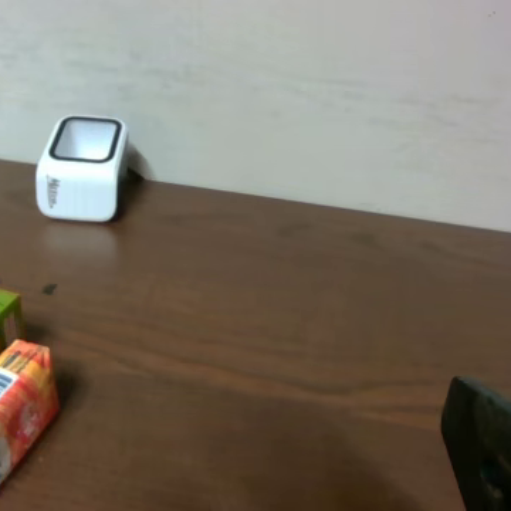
To line the gripper up with the scanner, it needs to move 129 mm to the left.
Laterally, the orange box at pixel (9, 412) lies away from the gripper tips by 100 mm to the left.
To be level with the orange box, the gripper must still advance 106 mm.
